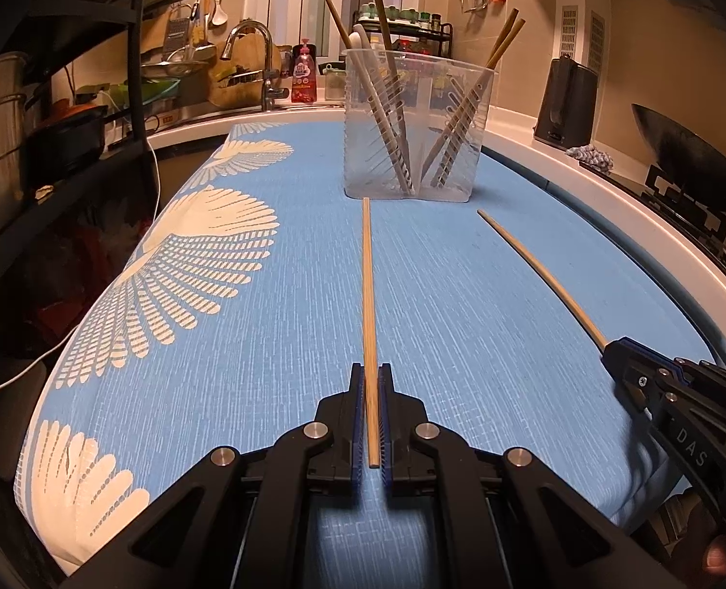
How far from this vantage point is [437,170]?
286mm

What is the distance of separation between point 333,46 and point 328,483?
147.1cm

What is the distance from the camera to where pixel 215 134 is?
59.7cm

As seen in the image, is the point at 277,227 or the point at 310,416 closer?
the point at 310,416

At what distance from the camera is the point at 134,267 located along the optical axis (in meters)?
0.20

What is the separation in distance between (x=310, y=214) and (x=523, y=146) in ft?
1.36

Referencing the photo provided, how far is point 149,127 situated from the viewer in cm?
73.0

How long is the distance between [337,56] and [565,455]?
1.47 m

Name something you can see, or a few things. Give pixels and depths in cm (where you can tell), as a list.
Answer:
- blue cloth (469, 297): 17.6 cm
- clear plastic utensil holder (416, 128)
- bamboo chopstick (368, 293): 17.8 cm

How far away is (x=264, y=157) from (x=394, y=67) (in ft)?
0.89

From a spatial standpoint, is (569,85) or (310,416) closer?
(310,416)

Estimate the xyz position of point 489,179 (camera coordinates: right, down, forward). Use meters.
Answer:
(0.185, -0.170, 0.387)

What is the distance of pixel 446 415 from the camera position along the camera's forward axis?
11.5cm

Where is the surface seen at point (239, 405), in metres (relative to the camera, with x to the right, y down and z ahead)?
(-0.054, 0.048, 0.116)

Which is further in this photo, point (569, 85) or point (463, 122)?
point (569, 85)

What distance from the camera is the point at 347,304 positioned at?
170mm

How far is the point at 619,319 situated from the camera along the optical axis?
164 mm

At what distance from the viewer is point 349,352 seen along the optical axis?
5.62 inches
